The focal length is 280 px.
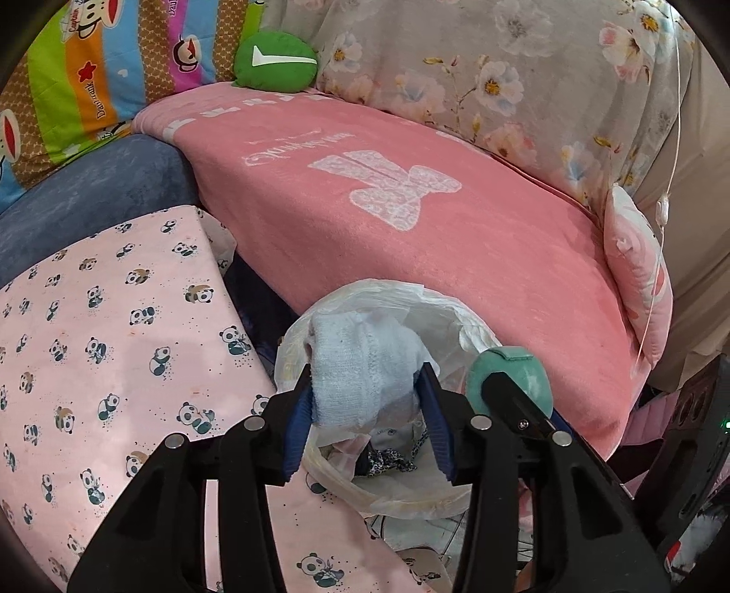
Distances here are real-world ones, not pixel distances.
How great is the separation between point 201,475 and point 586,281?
0.60 m

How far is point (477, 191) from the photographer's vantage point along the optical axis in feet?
1.75

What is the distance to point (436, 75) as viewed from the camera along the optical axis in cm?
67.4

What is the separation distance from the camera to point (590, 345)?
0.32m

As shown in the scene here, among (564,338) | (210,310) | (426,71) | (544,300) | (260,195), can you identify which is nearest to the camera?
(210,310)

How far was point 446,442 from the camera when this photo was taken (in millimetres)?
75

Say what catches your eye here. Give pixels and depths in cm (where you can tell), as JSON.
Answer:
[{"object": "rolled pale blue sock", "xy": [361, 365], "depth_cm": 11.5}, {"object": "green check-mark cushion", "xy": [274, 62], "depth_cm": 76.5}, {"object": "pink blanket", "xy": [411, 237], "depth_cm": 36.5}, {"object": "panda-print pink cloth", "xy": [114, 342]}, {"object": "blue cushion", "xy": [91, 192]}, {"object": "pink pillow", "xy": [639, 265]}]

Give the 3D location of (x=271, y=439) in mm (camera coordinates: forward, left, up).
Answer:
(73, 28, -43)

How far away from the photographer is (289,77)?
0.83 m

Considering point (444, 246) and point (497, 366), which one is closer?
point (497, 366)

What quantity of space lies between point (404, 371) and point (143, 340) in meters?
0.27

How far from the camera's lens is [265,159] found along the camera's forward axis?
426 mm

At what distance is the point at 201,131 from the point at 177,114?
233mm

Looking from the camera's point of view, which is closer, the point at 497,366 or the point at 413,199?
the point at 497,366

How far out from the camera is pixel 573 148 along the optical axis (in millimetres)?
579

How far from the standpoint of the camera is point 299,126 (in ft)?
1.90

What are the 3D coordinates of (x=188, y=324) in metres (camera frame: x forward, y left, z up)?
(0.252, 0.187, -0.030)

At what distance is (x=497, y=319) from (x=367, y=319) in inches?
9.73
